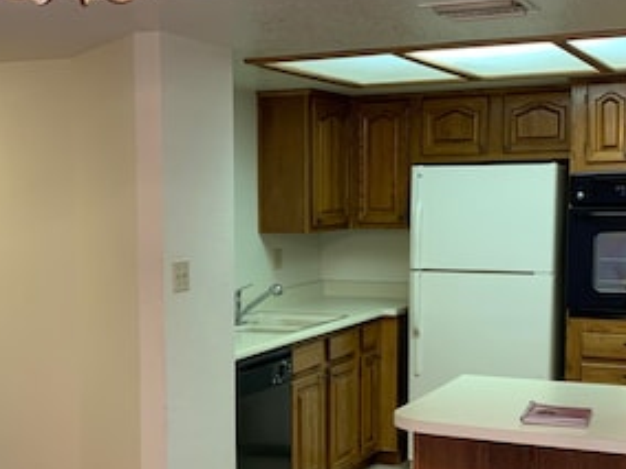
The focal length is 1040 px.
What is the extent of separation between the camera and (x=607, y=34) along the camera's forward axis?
12.2 feet

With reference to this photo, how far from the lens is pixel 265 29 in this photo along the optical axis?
11.7 ft

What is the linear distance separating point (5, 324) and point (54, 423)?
0.49m

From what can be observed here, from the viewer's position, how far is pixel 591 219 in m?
5.21

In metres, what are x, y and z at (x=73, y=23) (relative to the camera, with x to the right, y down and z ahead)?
(-0.79, -0.69, 3.43)

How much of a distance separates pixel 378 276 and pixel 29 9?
3540 mm

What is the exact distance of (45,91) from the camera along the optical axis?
14.1 feet

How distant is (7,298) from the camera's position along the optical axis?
14.6 feet

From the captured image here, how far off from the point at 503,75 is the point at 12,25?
247cm

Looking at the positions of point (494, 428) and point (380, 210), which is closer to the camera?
point (494, 428)

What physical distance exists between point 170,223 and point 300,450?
1624 mm

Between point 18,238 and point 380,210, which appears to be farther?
point 380,210

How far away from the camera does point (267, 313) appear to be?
577 cm

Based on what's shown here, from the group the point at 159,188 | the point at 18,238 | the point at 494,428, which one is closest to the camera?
the point at 494,428

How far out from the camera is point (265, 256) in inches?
230

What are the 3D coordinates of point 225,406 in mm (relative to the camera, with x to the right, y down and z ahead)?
(-344, 679, 4051)

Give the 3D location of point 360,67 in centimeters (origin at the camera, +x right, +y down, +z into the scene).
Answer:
(20, -73, 466)

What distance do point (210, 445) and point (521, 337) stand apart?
2.02 metres

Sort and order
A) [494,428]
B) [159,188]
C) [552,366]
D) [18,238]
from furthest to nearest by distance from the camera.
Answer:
[552,366] → [18,238] → [159,188] → [494,428]

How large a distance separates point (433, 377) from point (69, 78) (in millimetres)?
2506

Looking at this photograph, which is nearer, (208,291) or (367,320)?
(208,291)

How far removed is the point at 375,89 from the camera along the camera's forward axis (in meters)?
5.74

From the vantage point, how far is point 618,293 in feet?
17.0
